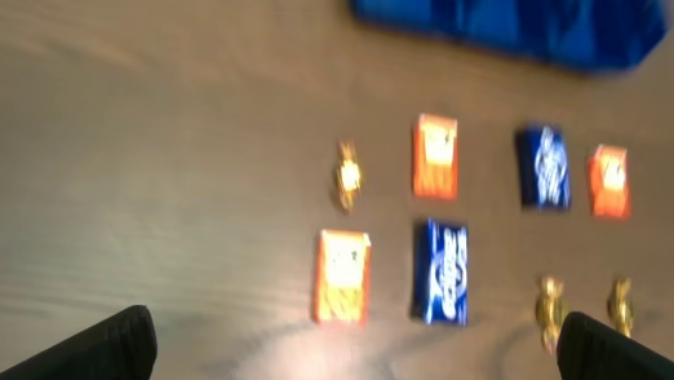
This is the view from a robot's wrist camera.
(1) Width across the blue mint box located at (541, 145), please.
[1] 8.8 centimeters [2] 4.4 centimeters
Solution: [2] 4.4 centimeters
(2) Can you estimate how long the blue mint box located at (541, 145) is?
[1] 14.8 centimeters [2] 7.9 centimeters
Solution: [2] 7.9 centimeters
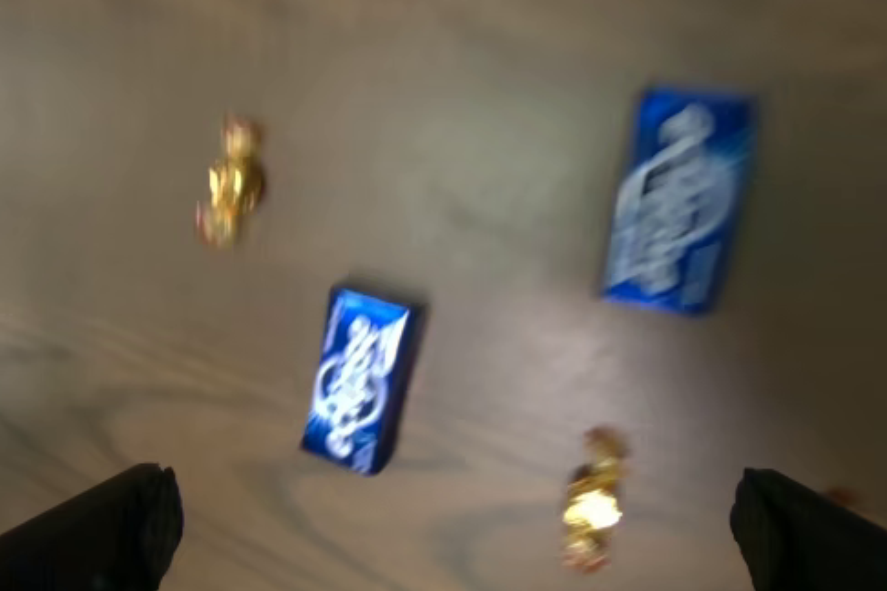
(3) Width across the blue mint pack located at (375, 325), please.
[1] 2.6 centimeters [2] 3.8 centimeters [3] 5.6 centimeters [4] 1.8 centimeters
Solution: [2] 3.8 centimeters
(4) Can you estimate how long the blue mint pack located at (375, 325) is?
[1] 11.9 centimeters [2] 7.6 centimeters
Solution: [2] 7.6 centimeters
